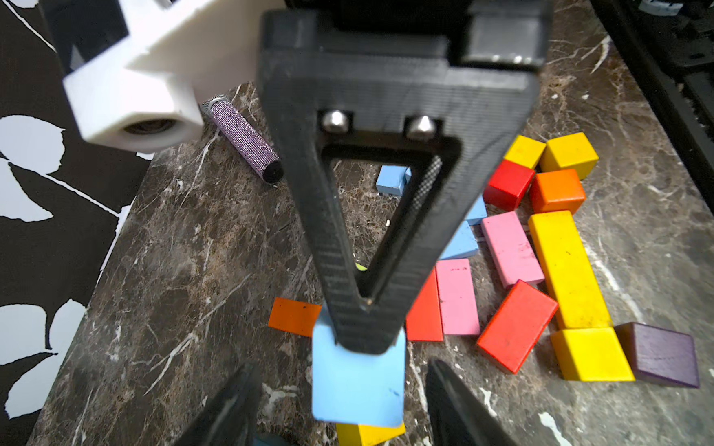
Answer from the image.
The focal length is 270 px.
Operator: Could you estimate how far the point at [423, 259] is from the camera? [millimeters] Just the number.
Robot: 75
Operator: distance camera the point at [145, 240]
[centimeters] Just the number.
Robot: 40.6
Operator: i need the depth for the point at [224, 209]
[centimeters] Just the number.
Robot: 38.8
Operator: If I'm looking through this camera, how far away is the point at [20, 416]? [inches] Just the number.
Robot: 13.1
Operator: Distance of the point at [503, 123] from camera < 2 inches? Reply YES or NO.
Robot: NO
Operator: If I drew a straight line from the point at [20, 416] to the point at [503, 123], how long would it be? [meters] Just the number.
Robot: 0.603
